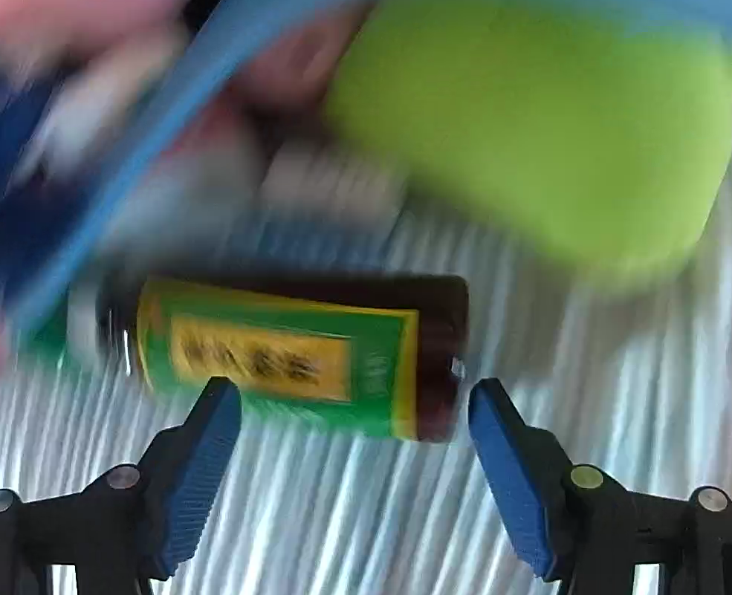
Prompt: Has pixel (88, 520) got more than 28 millimeters of space between it and the camera?
Response: yes

Prompt: Which sits in front relative to the camera, pixel (684, 270) or pixel (553, 200)?
Response: pixel (553, 200)

Prompt: What is the direct line distance between pixel (337, 60) and pixel (684, 270)? (in mm) Leave out the unit.
Response: 146

Prompt: Depth estimate for pixel (337, 60), please. (in mm) Leave out the unit.
Response: 119

Prompt: Checking: how far is pixel (546, 235) from my camera right now? (in mm) Leave out the unit.
Response: 115

Prompt: How far does the camera sit from pixel (87, 275)? (in mm) Leave out the unit.
Response: 126

Prompt: Say the depth of pixel (528, 102). (in mm) Leave out the unit.
Response: 98

